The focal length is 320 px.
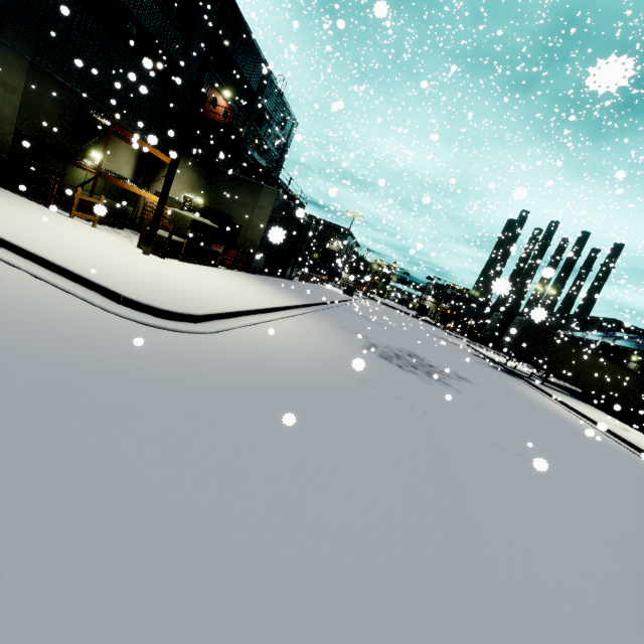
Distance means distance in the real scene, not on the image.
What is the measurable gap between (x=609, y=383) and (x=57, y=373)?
3194 centimetres

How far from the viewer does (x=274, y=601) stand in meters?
2.06

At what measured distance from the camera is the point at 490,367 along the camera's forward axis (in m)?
24.9

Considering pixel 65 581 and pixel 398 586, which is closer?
pixel 65 581

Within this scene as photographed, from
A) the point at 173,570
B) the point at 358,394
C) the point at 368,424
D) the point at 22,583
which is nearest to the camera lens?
the point at 22,583

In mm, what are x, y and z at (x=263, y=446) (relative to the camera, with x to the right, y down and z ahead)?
(-658, 1389, 3600)

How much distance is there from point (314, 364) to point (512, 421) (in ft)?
22.7

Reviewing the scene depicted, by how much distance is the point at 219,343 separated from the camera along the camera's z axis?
625 cm

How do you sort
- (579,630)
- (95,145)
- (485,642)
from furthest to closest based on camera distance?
(95,145)
(579,630)
(485,642)

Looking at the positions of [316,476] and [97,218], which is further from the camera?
[97,218]

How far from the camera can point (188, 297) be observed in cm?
763

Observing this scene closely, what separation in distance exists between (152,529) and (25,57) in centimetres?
1794

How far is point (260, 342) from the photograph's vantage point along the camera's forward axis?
289 inches

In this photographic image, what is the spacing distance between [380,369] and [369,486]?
19.7 feet

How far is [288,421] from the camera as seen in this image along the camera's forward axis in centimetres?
341

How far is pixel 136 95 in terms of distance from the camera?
16.8 metres

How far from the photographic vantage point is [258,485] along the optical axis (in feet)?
9.82

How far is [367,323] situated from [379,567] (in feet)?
59.6

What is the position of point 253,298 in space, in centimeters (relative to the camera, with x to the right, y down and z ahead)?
(-237, -81, 1105)

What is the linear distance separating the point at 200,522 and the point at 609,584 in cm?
464

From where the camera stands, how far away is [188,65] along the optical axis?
18703 mm

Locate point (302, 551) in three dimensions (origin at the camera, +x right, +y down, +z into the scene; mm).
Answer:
(-152, 1778, 2490)

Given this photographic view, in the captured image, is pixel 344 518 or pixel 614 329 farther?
pixel 614 329
